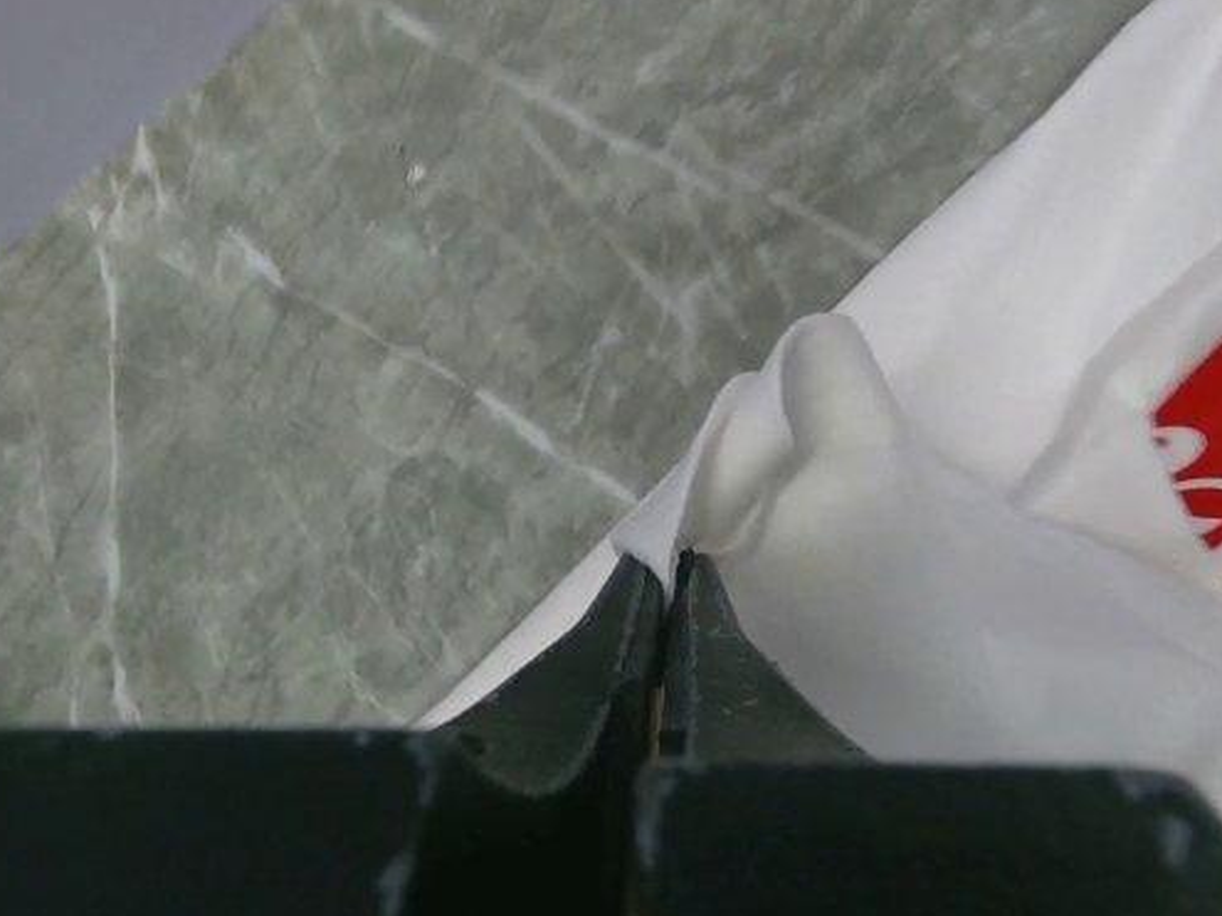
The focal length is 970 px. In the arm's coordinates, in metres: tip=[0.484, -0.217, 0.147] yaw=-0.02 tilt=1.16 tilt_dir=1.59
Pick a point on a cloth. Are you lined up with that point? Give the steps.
Cloth: at (1126, 480)
Spot straight below the gripper: (737, 650)
Error right in the image ≈ 0.106 m
Error up in the image ≈ 0.044 m
Image right, in the arm's axes = (cos(yaw), sin(yaw)) = (cos(-0.02), sin(-0.02)) = (1.000, -0.020)
Image up, in the arm's axes = (-sin(yaw), cos(yaw)) = (0.020, 1.000)
Move = error right · image right + error up · image up = 0.106 · (1.000, -0.020) + 0.044 · (0.020, 1.000) = (0.107, 0.042) m
Target = tip + move = (0.484, -0.217) + (0.107, 0.042) = (0.591, -0.175) m
Distance to move = √(0.107² + 0.042²) = 0.115 m
Lined up (within 0.02 m)? 0.115 ≥ 0.02, so no
